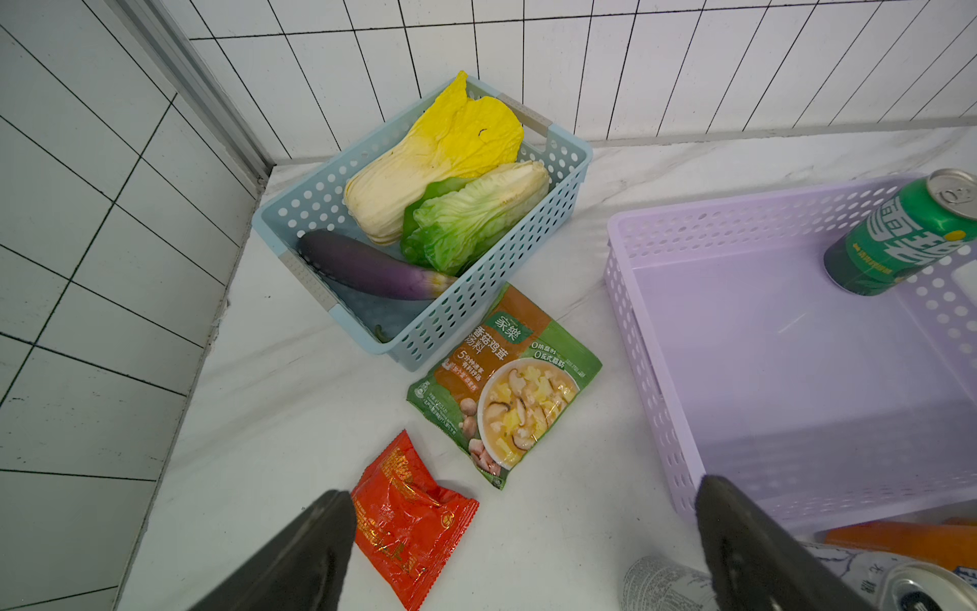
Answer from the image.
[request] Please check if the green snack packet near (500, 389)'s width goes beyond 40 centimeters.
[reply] no
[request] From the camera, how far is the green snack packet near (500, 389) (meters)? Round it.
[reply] 0.32 meters
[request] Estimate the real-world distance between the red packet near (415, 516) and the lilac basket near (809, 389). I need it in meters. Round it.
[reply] 0.38 meters
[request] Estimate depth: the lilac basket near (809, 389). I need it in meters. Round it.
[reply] 0.33 meters
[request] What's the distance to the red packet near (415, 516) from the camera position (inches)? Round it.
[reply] 11 inches
